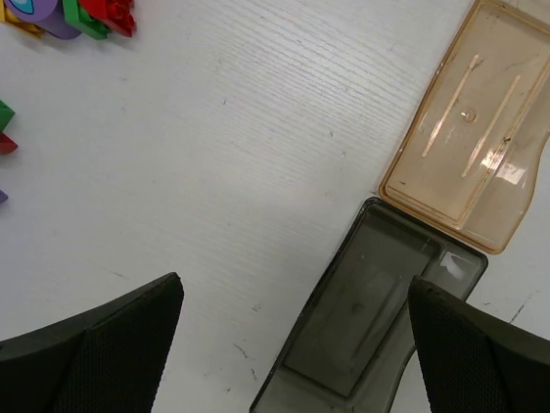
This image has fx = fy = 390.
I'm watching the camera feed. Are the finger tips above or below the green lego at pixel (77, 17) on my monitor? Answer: below
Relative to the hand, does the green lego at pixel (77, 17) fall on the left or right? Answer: left
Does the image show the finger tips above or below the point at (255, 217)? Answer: below
